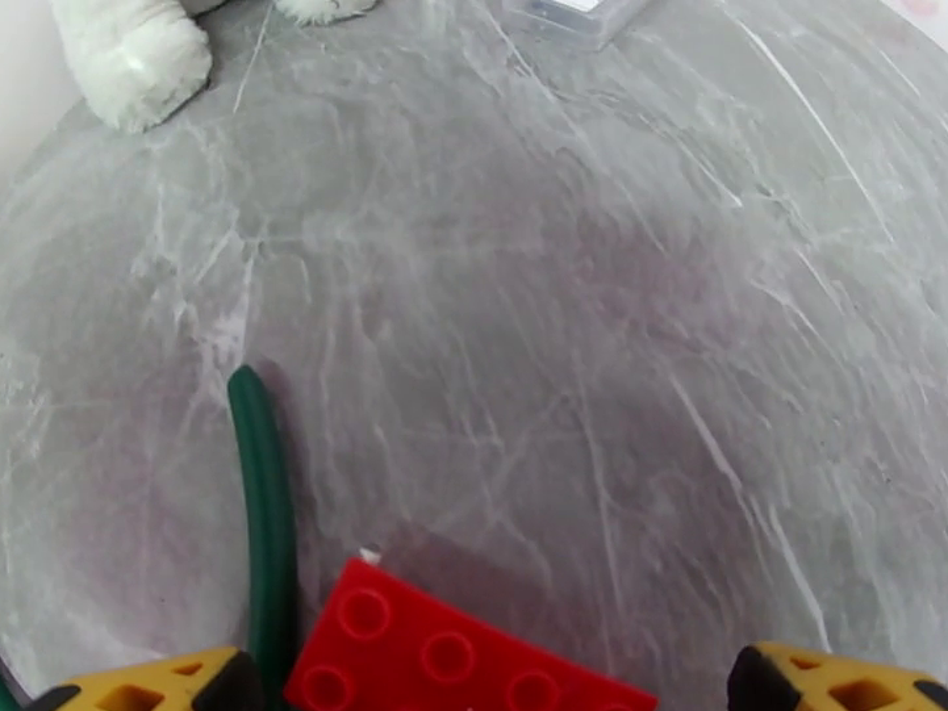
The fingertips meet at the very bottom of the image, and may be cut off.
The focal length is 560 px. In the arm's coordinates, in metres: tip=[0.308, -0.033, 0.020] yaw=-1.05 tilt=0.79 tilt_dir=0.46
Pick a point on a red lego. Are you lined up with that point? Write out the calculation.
Red lego: at (470, 691)
Spot straight below the gripper: (513, 682)
Error right in the image: about -0.008 m
Error up in the image: about -0.001 m
Image right, in the arm's axes = (cos(yaw), sin(yaw)) = (cos(-1.05), sin(-1.05)) = (0.498, -0.867)
Image up, in the arm's axes = (-sin(yaw), cos(yaw)) = (0.867, 0.498)
Move = error right * image right + error up * image up = -0.008 * (0.498, -0.867) + (-0.001) * (0.867, 0.498) = (-0.005, 0.006) m
New position = tip + move = (0.308, -0.033) + (-0.005, 0.006) = (0.303, -0.027) m
Length of the move = sqrt((-0.005)^2 + 0.006^2) = 0.008 m
Lined up (within 0.02 m)? 0.008 < 0.02, so yes
